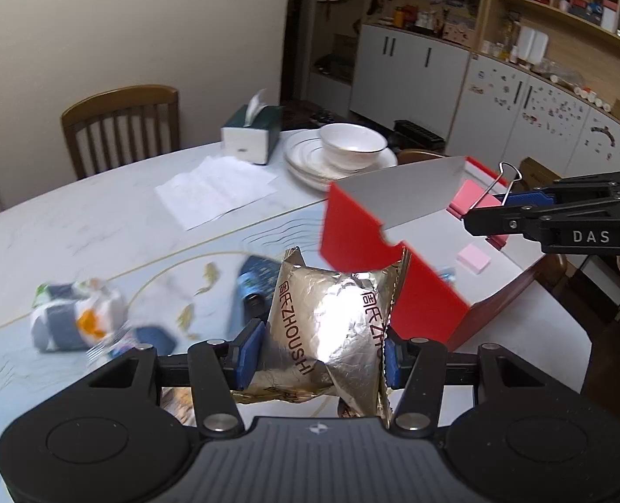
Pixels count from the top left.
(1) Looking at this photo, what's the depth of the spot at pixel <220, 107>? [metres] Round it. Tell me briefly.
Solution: Maybe 1.24 m.
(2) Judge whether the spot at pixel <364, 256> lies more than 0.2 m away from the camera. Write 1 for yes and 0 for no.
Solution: 1
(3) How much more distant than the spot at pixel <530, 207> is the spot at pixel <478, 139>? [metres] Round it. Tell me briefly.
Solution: by 1.64 m
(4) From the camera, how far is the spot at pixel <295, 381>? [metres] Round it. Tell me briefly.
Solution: 0.12 m.
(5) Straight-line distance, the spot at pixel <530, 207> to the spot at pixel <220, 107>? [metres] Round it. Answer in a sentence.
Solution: I get 1.32 m.
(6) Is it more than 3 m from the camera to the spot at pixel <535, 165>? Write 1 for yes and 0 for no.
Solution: 0
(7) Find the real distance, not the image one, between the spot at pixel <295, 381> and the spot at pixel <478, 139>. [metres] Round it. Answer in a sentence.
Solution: I'd say 2.13 m.
